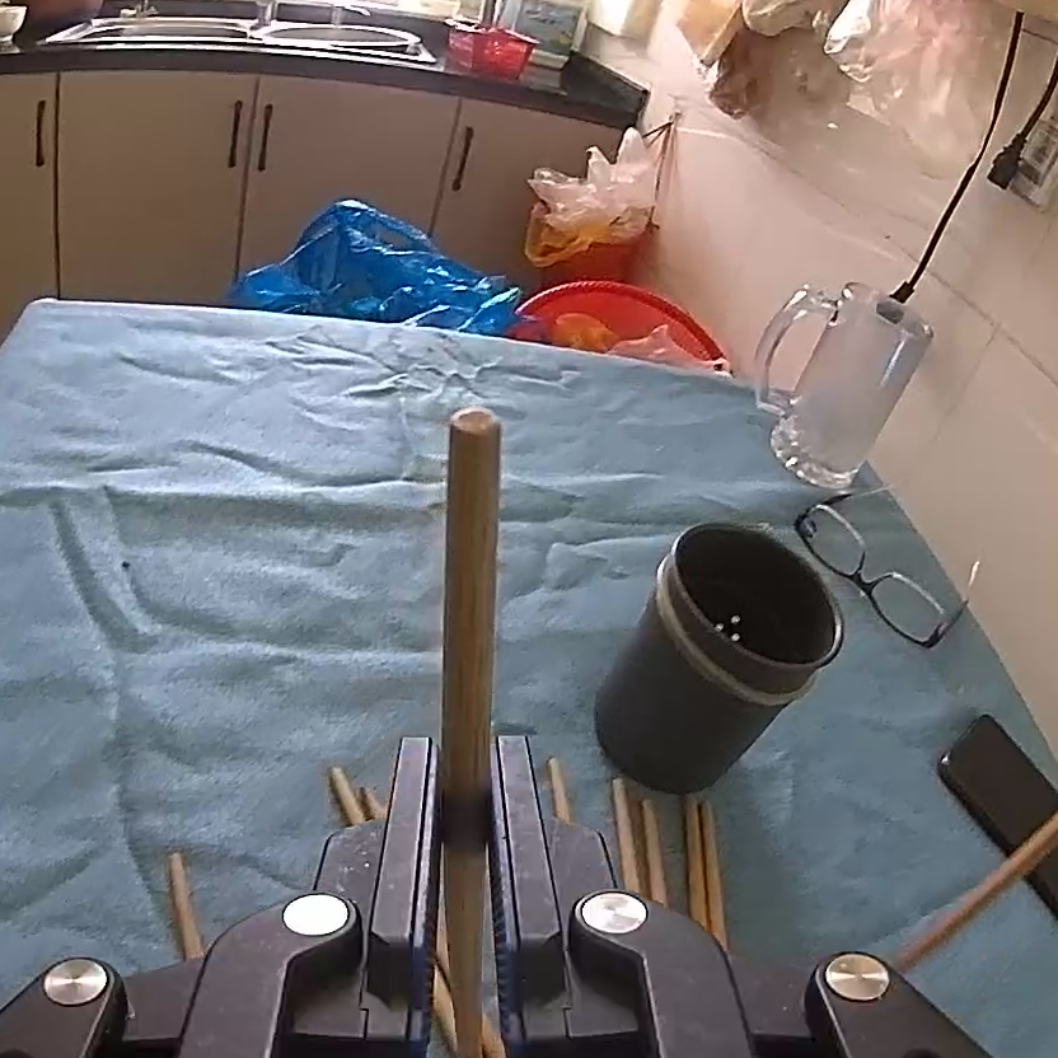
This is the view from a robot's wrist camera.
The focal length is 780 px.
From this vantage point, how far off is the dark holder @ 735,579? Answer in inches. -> 13.2 inches
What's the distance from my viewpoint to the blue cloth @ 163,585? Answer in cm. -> 35.7 centimeters
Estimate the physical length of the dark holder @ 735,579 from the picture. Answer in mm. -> 123 millimeters
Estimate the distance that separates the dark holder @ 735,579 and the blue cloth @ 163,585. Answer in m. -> 0.266 meters
